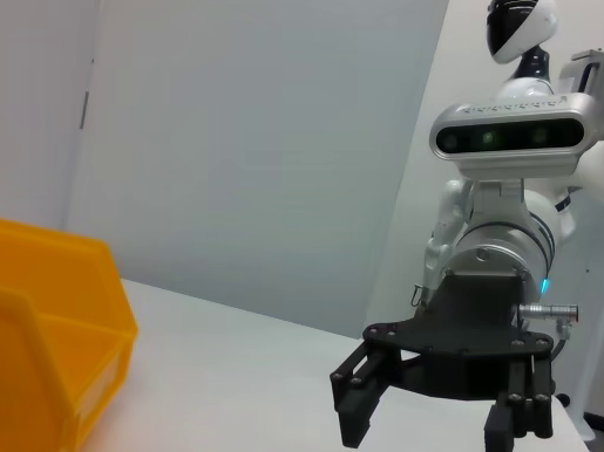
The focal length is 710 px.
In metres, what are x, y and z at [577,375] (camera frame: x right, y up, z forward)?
(0.780, -0.426, 2.069)

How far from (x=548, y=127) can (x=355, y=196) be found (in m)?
0.49

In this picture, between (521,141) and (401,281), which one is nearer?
(521,141)

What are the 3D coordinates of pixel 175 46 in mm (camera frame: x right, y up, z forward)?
(-151, 215, 854)

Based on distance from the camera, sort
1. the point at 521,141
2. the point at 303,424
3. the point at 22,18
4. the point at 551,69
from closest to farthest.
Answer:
the point at 521,141
the point at 303,424
the point at 22,18
the point at 551,69

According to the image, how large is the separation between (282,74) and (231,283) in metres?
0.27

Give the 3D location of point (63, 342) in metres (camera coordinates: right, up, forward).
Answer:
(-0.170, -0.083, 0.504)

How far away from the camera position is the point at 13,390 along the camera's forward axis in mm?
385

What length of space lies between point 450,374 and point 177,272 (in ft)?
1.85

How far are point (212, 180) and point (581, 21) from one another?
226.1 centimetres

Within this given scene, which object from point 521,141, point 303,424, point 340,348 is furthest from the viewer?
point 340,348

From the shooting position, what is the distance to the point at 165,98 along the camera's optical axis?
2.830 ft

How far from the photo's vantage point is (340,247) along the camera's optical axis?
2.963 ft

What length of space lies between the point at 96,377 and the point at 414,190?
2388 millimetres

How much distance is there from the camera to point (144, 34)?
85.0 centimetres

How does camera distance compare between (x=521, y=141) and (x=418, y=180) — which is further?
(x=418, y=180)

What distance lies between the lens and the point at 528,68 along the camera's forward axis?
2109 mm

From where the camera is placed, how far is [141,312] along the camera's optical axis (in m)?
0.75

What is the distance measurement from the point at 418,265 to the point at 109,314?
2320mm

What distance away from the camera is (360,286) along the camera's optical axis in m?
0.92

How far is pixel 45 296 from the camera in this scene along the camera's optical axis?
0.51m

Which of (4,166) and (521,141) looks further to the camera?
(4,166)

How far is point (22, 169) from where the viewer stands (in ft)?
2.45
